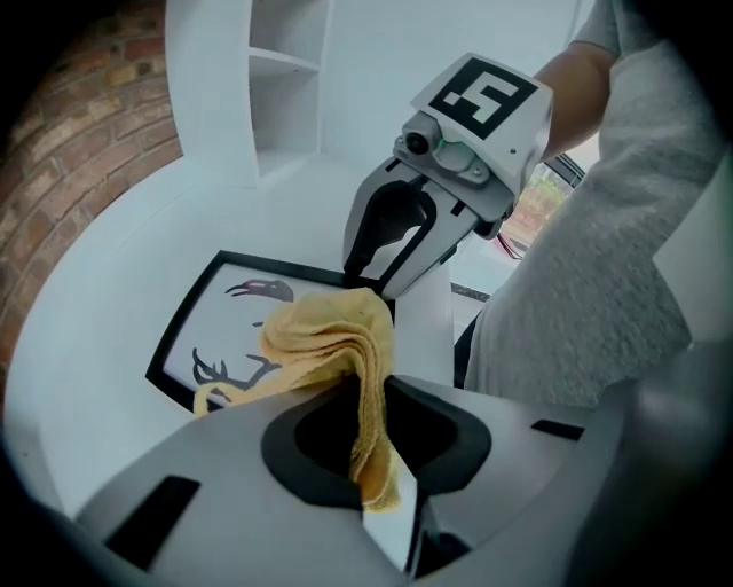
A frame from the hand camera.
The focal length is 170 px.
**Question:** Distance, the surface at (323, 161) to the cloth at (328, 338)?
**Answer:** 51.5 centimetres

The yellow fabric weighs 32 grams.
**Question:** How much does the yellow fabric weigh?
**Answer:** 32 grams

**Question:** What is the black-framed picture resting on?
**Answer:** The black-framed picture is resting on the white table.

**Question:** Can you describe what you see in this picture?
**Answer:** Your gripper is holding a folded yellow cloth above a white surface with a black-framed picture on it, while a person in grey stands at the right near a second gripper with a black and white marker.

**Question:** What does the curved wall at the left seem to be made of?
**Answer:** It seems to be made of reddish-brown bricks.

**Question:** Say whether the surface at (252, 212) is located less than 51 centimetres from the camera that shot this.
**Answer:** yep

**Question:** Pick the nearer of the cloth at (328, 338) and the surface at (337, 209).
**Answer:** the cloth at (328, 338)

